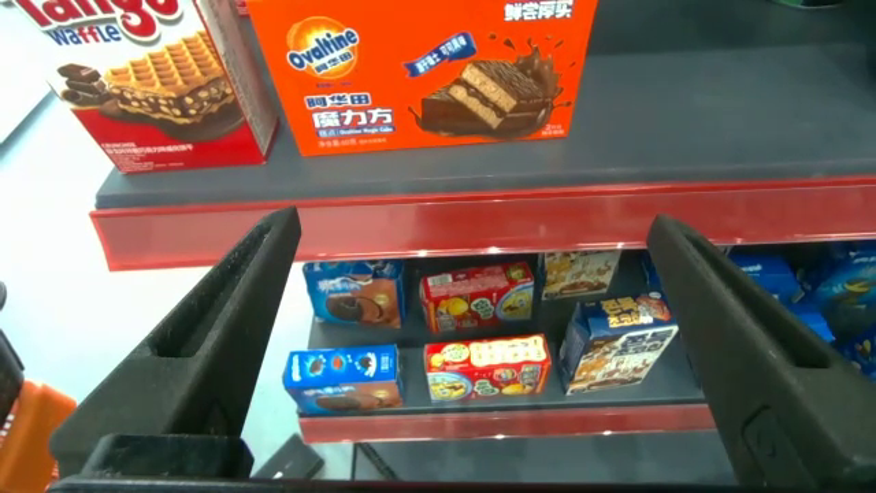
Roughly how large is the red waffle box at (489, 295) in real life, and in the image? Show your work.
True size ~ 14.0 cm
Edges: (424, 304), (532, 290)
Size in pixels = sqrt((532 - 424)**2 + (304 - 290)**2) = 109 px
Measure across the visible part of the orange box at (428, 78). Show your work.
True size ~ 16.3 cm
Edges: (273, 78), (579, 78)
Size in pixels = 579 - 273 = 306 px
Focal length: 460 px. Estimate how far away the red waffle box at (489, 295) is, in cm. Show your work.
Distance from the camera = focal length * true size / size in pixels = 460 * 14.0 / 109 = 59.1 cm
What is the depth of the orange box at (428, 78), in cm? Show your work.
Distance from the camera = focal length * true size / size in pixels = 460 * 16.3 / 306 = 24.5 cm
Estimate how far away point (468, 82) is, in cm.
24.4
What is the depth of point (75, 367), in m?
1.17
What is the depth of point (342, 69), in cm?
23.1
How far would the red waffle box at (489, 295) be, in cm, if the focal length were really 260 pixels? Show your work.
Distance from the camera = focal length * true size / size in pixels = 260 * 14.0 / 109 = 33.4 cm
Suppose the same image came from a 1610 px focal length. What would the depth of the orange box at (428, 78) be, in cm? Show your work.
Distance from the camera = focal length * true size / size in pixels = 1610 * 16.3 / 306 = 85.8 cm
